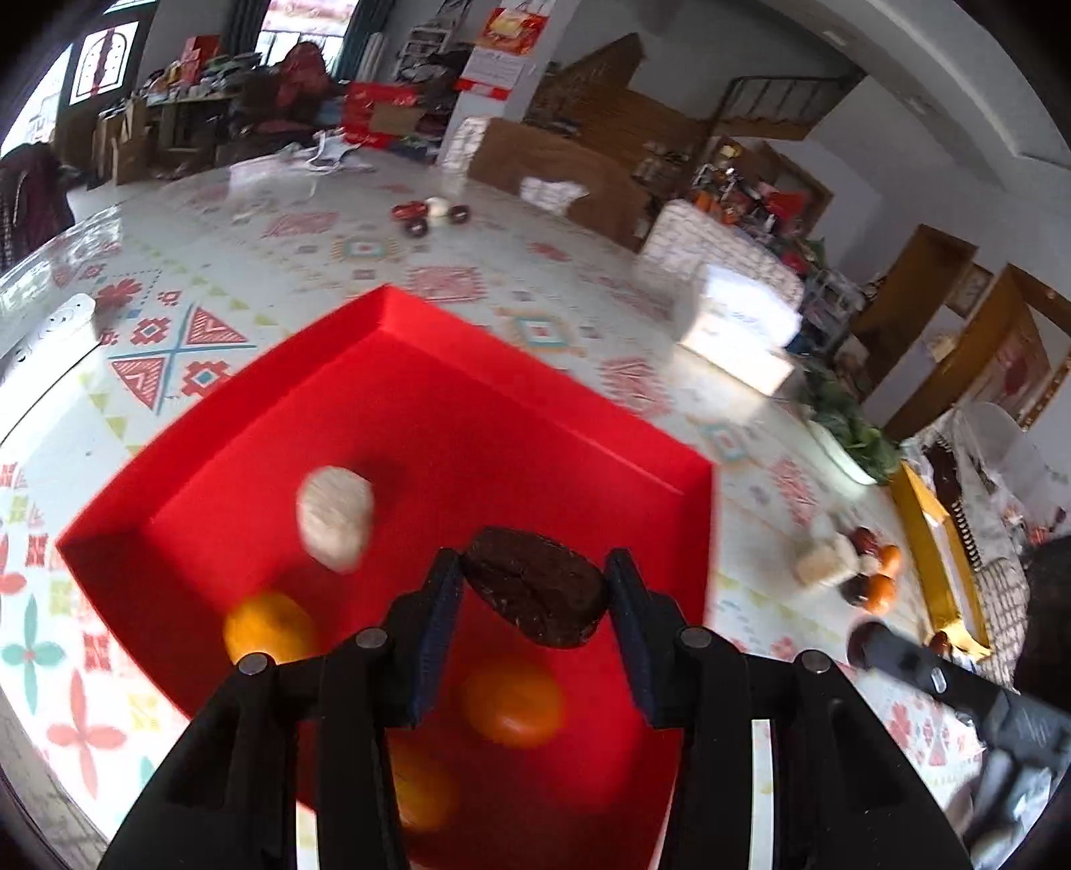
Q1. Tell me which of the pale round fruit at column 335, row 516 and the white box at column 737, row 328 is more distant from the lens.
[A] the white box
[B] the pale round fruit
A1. [A]

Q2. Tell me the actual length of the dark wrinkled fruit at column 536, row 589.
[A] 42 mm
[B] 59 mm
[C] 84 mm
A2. [A]

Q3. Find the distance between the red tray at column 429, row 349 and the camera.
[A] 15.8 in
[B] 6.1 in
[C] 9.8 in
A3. [C]

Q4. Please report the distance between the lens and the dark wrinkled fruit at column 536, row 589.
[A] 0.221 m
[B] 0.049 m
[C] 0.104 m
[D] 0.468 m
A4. [C]

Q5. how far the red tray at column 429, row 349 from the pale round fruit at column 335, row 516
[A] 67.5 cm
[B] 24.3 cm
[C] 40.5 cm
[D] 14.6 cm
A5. [D]

